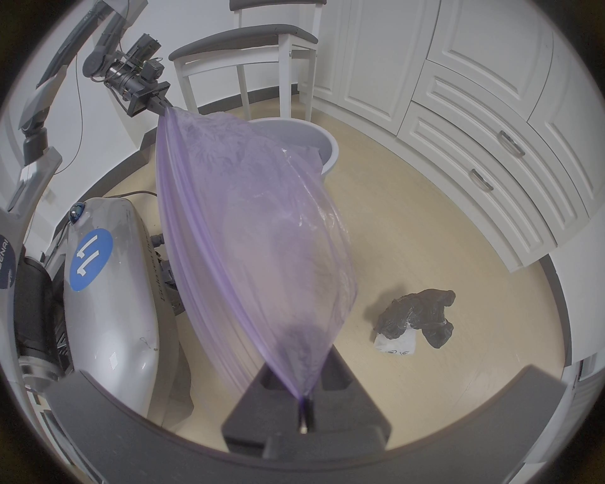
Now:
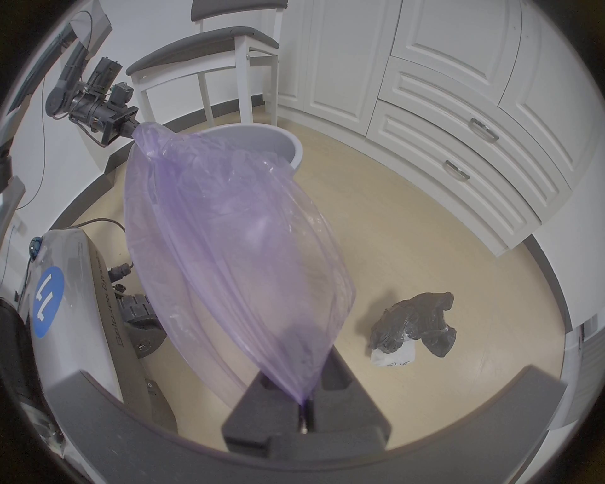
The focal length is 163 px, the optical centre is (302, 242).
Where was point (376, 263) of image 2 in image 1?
[391, 258]
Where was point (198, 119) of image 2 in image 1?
[234, 104]
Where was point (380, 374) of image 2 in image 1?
[380, 360]
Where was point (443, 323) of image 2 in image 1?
[442, 317]
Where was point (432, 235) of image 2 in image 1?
[449, 240]
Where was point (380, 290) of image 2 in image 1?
[392, 283]
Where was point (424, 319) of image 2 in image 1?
[426, 311]
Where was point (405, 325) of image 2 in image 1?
[409, 314]
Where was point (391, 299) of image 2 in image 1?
[400, 292]
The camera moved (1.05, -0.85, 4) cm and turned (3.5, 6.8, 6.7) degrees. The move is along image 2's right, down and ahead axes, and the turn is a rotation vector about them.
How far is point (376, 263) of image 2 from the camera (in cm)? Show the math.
In image 1: (391, 258)
Lens distortion: too large to triangulate
Estimated depth ≈ 38.8 cm
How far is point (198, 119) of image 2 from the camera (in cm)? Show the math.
In image 1: (234, 104)
Lens distortion: too large to triangulate
Estimated depth ≈ 83.4 cm
